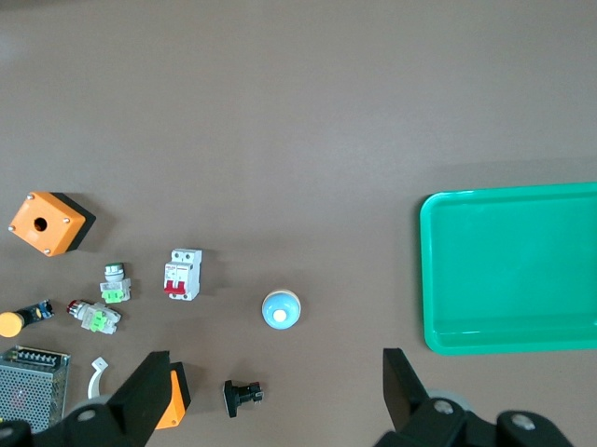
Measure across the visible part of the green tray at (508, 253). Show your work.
Actual span ≈ 26.4 cm
Edges: (507, 188), (513, 351)
Apparent span = sqrt((513 - 507)^2 + (351 - 188)^2) = 163 px
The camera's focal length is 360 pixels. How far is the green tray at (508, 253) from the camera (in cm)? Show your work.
Distance = focal length * actual span / apparent span = 360 * 26.4 / 163 = 58.3 cm
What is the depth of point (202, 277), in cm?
60.8
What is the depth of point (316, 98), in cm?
57.6
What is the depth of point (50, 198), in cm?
55.8
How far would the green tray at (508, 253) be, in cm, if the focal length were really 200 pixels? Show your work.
Distance = focal length * actual span / apparent span = 200 * 26.4 / 163 = 32.4 cm
